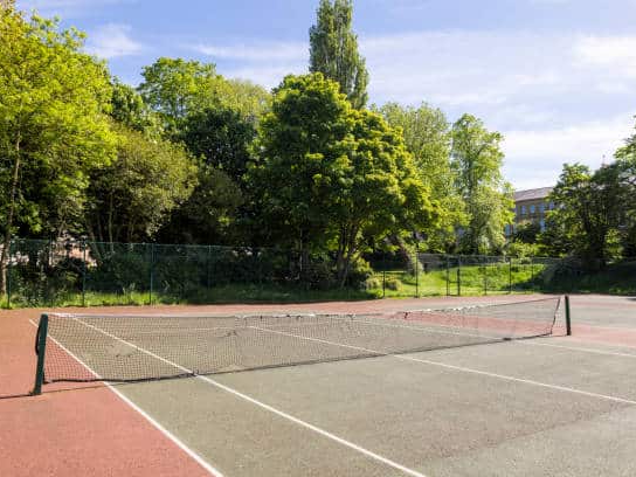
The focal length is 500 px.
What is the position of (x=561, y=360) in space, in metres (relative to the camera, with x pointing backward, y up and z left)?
(-10.99, -2.66, -5.31)

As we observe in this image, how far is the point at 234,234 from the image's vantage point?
101ft

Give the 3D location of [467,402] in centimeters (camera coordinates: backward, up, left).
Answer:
(-751, -245, -222)

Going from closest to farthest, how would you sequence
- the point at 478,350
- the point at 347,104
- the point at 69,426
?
the point at 69,426 → the point at 478,350 → the point at 347,104

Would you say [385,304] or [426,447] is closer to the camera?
[426,447]

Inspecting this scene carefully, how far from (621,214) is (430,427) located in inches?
1819

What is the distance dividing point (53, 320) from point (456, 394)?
14547mm

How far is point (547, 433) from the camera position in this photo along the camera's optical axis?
6166 mm

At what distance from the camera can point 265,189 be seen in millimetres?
30059

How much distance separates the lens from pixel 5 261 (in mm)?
20290

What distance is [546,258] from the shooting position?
44.9 m

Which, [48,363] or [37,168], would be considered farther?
[37,168]

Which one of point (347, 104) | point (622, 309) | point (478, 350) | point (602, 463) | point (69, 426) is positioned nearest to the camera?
point (602, 463)

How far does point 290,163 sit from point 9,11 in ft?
49.1

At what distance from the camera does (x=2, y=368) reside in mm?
9478

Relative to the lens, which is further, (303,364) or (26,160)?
(26,160)

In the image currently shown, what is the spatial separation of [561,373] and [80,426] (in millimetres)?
8392

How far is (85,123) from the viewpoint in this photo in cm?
2145

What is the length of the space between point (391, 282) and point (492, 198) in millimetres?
28042

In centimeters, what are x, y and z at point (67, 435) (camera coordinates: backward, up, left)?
(-597, -236, 300)

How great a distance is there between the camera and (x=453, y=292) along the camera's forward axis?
35.6 meters

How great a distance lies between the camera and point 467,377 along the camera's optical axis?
9.26m

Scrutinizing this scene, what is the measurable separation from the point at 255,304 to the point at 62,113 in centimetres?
1222
